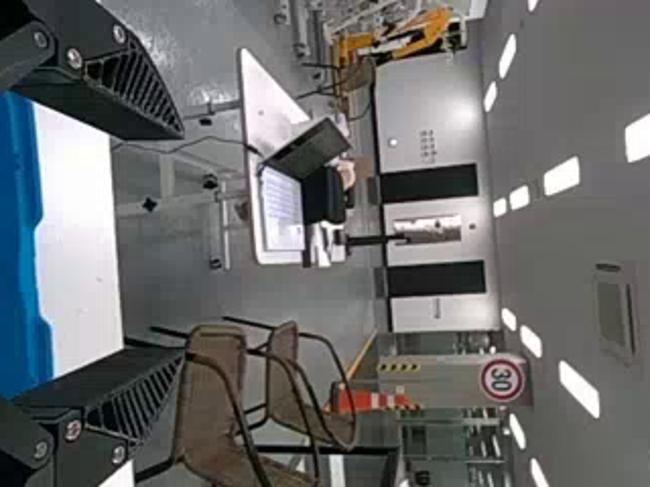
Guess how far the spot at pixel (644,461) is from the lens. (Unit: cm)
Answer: ~346 centimeters
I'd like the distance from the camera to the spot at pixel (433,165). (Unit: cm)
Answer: ~819 centimeters
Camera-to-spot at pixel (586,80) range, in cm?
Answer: ~407 centimeters
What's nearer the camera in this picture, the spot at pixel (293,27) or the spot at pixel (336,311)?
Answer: the spot at pixel (293,27)
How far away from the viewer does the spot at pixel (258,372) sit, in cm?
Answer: ~286 centimeters
